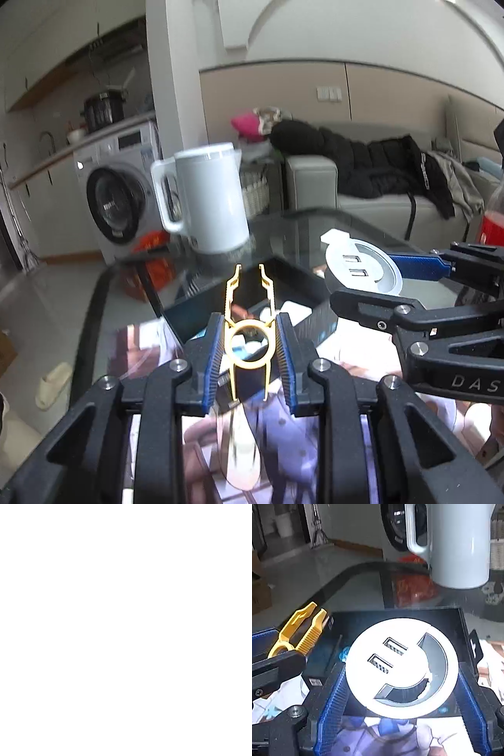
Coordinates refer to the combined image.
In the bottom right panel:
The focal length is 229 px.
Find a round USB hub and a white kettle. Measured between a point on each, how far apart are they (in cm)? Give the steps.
Round USB hub: pixel (400, 667), depth: about 11.1 cm
White kettle: pixel (459, 535), depth: about 43.3 cm
Gap in the image plane: about 21.5 cm
Depth gap = 43.3 - 11.1 = 32.2 cm
Distance = sqrt(gap in the image plane^2 + depth gap^2) = sqrt(21.5^2 + 32.2^2) = 38.7 cm
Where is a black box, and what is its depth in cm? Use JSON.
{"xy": [450, 621], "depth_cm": 28.6}
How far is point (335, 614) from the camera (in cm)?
31.6
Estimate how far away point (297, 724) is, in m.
0.07
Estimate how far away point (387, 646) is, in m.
0.12
